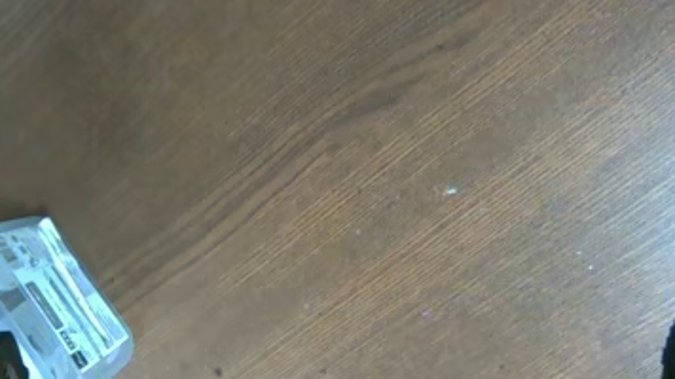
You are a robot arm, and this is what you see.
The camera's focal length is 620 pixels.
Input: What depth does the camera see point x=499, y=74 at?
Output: It's 0.338 m away.
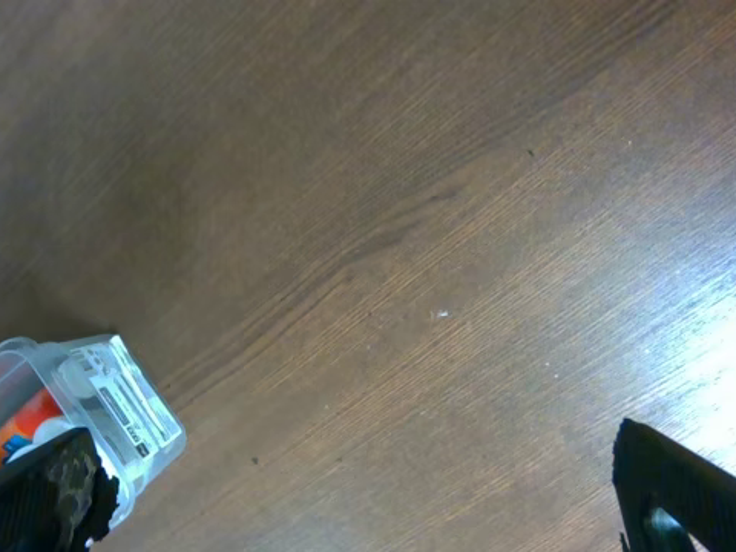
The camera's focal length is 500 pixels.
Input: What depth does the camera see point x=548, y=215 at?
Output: It's 0.339 m away.
